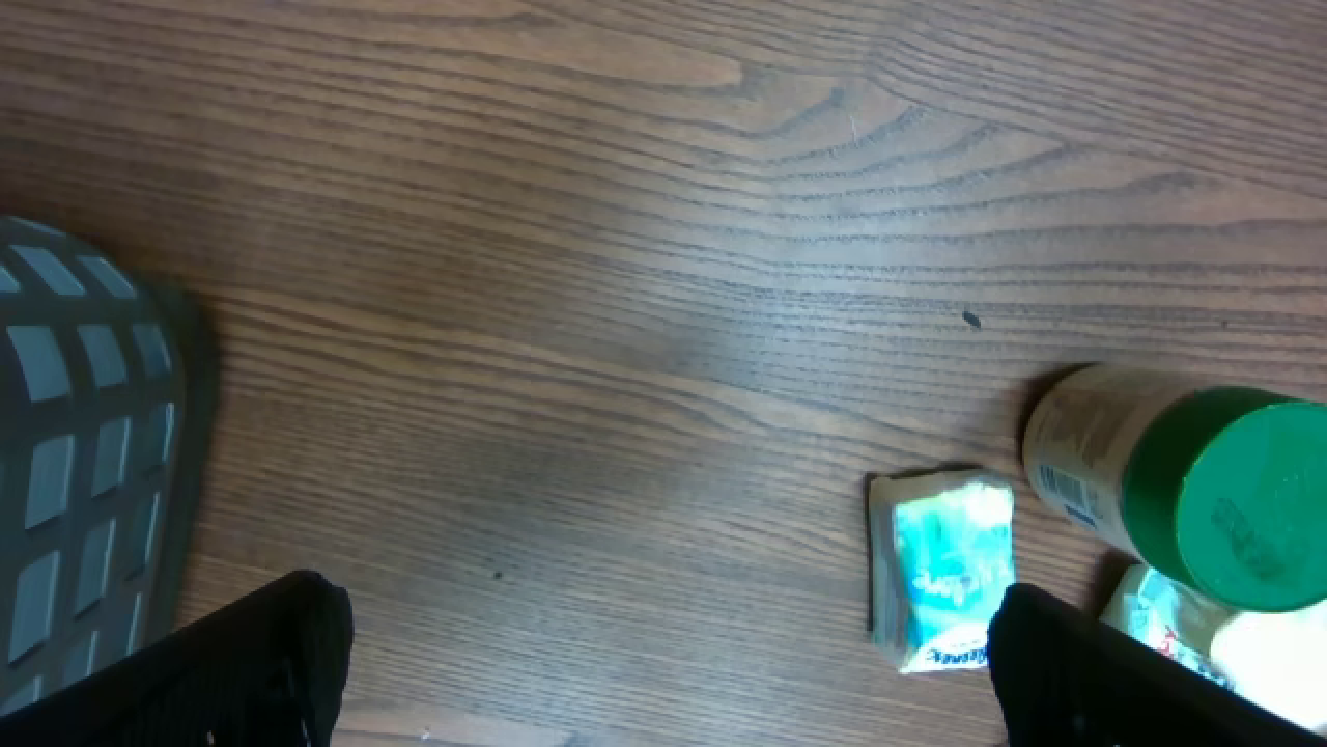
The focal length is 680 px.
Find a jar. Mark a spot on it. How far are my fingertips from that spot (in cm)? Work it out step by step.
Where the fingertips would meet: pixel (659, 614), depth: about 9.5 cm
Jar: pixel (1176, 459), depth: about 19.9 cm
Ahead = object depth - fingertip depth = 19.9 - 9.5 = 10.4 cm
Right of the fingertips: about 15.3 cm
Down from the fingertips: about -0.9 cm
Total distance = sqrt(ahead^2 + right^2 + down^2) = sqrt(10.4^2 + 15.3^2 + (-0.9)^2) = 18.5 cm
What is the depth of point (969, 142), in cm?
26.1
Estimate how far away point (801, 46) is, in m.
0.254
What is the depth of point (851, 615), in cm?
28.6
